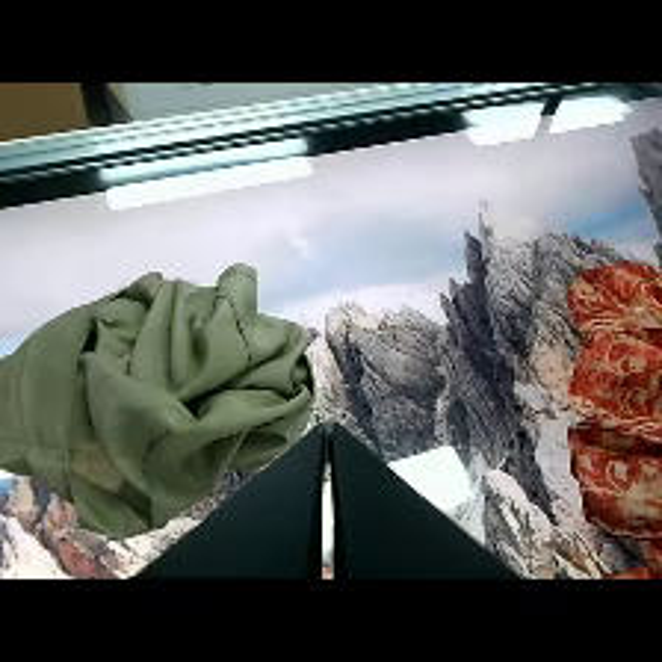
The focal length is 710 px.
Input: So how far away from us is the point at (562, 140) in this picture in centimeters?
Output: 108.8 cm
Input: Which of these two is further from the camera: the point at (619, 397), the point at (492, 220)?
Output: the point at (492, 220)
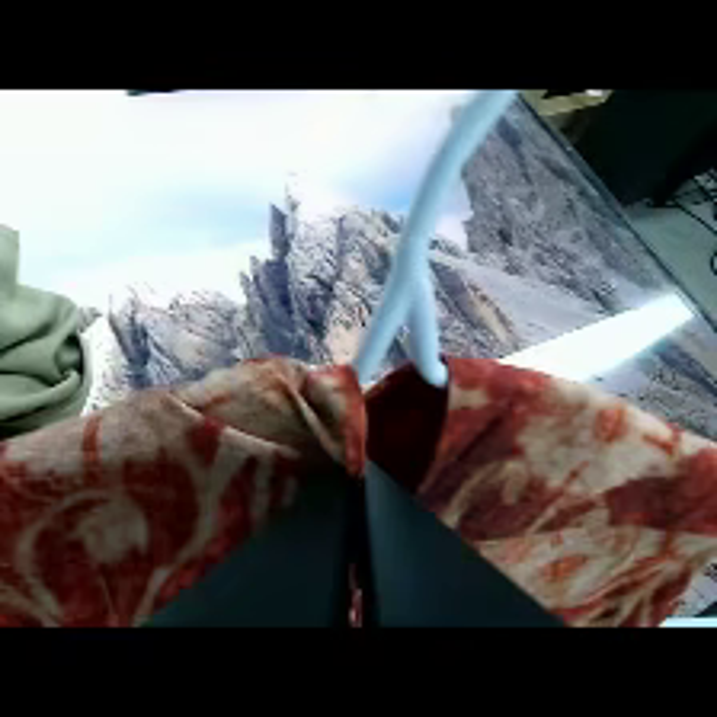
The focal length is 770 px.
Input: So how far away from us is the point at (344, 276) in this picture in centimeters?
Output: 90.2 cm
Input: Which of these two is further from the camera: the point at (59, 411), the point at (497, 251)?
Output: the point at (497, 251)
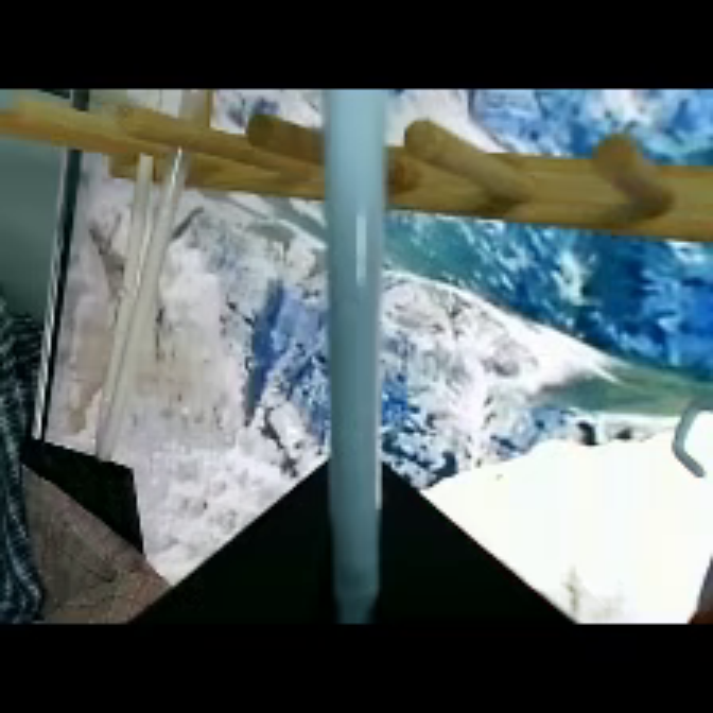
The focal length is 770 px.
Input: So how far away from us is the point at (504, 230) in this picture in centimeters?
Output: 25.7 cm
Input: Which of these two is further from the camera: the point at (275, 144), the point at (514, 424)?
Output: the point at (514, 424)
